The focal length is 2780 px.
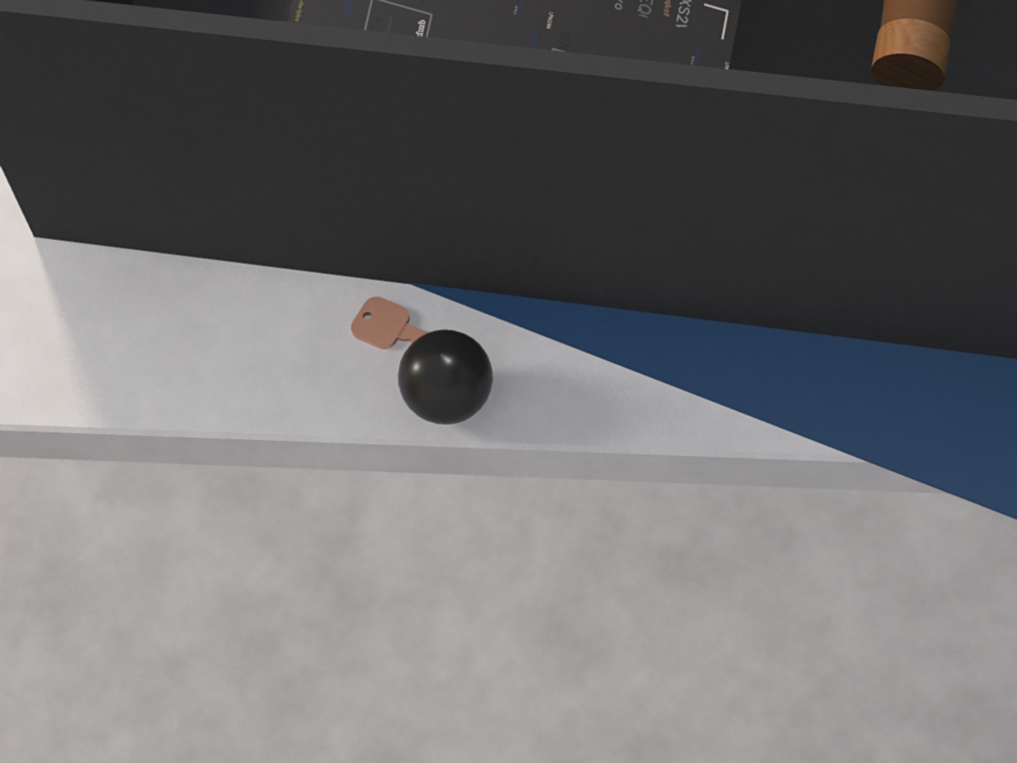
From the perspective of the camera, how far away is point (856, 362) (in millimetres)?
1165

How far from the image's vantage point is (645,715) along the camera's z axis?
5.958 feet

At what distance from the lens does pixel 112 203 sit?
3.955 feet

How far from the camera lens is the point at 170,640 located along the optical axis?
1882 mm

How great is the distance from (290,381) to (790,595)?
72.6 cm

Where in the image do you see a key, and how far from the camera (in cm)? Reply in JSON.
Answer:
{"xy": [384, 324], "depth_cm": 119.9}

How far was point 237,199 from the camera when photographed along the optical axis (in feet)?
3.873

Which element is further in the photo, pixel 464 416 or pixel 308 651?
pixel 308 651

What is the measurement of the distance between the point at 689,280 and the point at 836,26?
166 millimetres

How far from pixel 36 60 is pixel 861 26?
14.70 inches

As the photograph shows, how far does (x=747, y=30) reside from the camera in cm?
125.6

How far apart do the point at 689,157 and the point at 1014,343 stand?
17.0 centimetres

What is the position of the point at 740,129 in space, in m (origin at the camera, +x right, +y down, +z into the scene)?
(0.088, -0.096, 1.056)

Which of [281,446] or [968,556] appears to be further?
[968,556]

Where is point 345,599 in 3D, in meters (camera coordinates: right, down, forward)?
(-0.110, 0.148, 1.883)

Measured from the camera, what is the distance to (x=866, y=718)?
1.798 metres

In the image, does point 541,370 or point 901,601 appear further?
point 901,601

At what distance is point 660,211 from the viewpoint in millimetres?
1118
